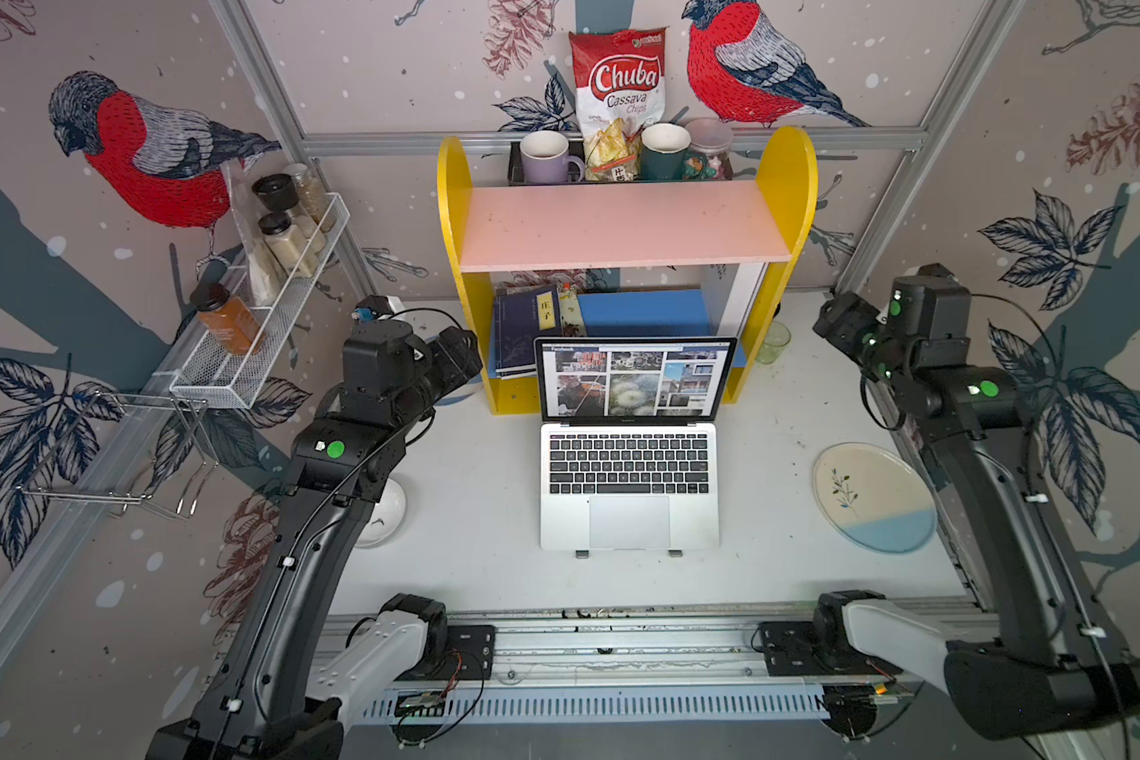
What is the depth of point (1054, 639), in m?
0.371
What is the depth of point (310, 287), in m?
0.815
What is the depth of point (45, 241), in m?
0.535
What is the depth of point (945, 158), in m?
0.937
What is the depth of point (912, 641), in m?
0.525
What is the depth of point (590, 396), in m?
0.809
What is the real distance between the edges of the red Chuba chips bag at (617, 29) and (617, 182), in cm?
23.6
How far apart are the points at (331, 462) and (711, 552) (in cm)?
65.3
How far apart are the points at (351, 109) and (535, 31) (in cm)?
36.4
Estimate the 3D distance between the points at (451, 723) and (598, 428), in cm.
46.7
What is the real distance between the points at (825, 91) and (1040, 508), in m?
0.786
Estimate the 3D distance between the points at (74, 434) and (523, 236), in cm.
59.0
